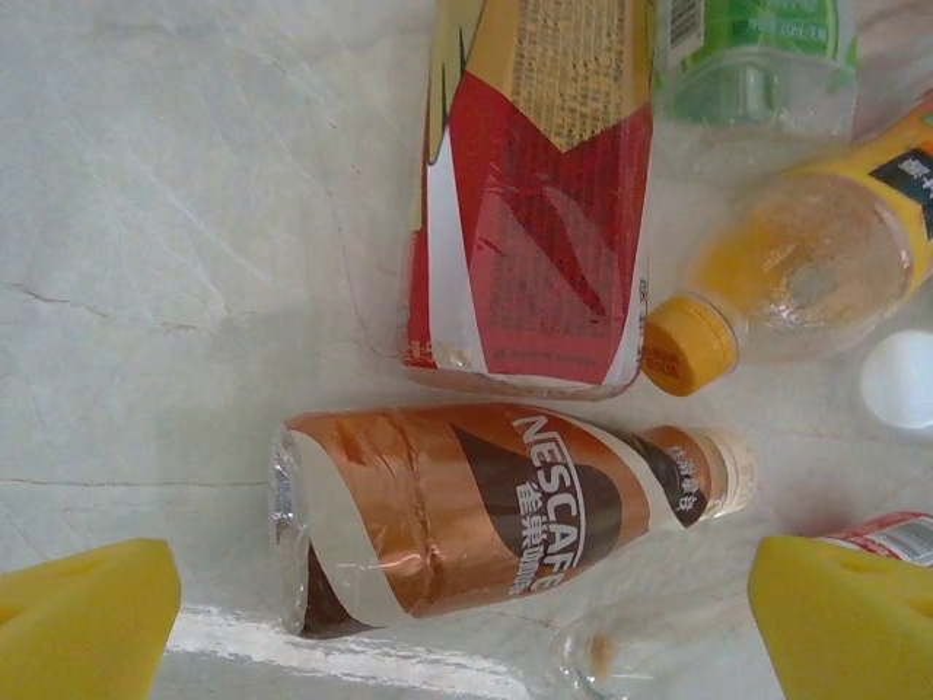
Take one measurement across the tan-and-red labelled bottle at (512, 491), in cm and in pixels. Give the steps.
True span ≈ 5.2 cm
Edges: (503, 404), (524, 596)
Span in pixels = √((524 - 503)² + (596 - 404)²) = 193 px
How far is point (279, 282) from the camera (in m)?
0.18
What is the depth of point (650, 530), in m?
0.19
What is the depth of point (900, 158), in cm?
19.4
